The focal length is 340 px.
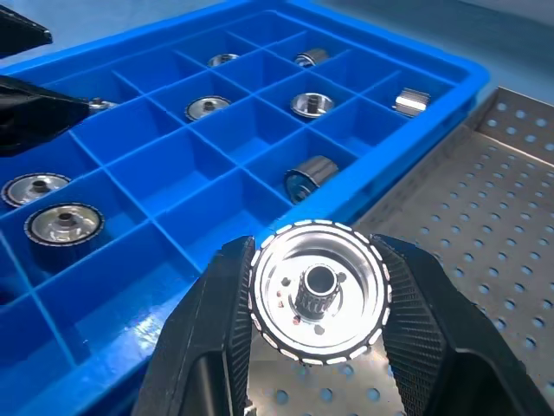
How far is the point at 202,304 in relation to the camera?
0.073 meters

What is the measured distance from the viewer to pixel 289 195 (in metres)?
0.231

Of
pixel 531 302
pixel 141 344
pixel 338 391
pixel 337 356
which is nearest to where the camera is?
pixel 337 356

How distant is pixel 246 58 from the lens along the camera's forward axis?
0.306m

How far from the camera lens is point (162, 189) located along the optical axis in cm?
23.6

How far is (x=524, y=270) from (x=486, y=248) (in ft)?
0.081

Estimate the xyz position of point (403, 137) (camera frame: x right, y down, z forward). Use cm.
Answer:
(7.8, -4.1, 20.4)

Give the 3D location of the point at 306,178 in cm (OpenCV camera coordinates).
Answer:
(2.1, -1.8, 21.3)

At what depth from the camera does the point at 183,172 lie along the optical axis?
0.795ft

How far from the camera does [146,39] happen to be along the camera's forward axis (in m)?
0.284

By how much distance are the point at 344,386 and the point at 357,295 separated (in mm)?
101

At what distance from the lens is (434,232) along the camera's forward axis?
23.0 centimetres

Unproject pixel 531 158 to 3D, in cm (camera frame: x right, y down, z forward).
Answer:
(21.8, -4.1, 28.7)

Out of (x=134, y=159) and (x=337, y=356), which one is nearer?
(x=337, y=356)

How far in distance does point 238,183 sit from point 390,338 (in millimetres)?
140

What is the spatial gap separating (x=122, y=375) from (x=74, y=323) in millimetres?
80

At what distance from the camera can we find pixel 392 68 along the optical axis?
1.002ft

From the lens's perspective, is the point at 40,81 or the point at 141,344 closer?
the point at 141,344

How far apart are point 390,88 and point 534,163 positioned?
134 mm

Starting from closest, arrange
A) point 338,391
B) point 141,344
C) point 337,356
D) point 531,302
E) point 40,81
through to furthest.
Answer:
point 337,356 < point 141,344 < point 338,391 < point 531,302 < point 40,81

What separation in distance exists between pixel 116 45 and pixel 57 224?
0.164m

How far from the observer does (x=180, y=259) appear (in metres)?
0.176

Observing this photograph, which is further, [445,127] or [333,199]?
[445,127]
